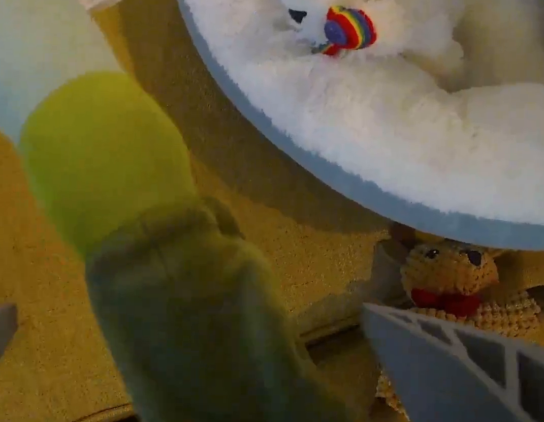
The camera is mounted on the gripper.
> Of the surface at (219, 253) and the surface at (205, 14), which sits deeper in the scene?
It would be the surface at (205, 14).
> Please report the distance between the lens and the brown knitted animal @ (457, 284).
Approximately 385 millimeters.
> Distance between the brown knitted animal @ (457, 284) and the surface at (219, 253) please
About 311 millimeters.
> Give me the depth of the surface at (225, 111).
Approximately 425 millimeters.
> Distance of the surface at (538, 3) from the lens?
That's 410 millimeters.
